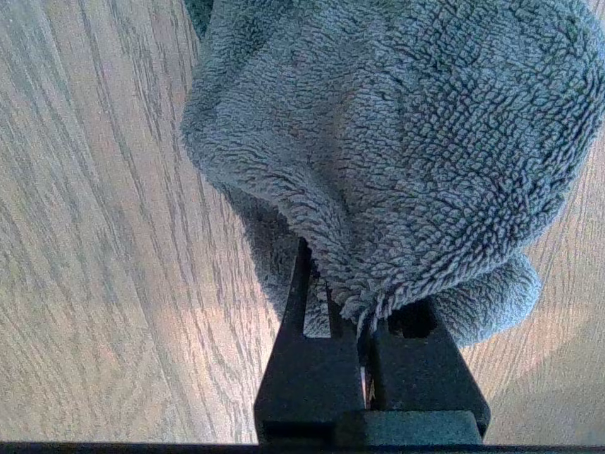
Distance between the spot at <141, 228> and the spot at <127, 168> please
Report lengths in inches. 1.2 in.
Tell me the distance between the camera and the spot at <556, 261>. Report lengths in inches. 10.0 in.
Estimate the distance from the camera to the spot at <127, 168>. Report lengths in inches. 7.2 in.
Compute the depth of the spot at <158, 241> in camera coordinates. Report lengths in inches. 8.0 in.
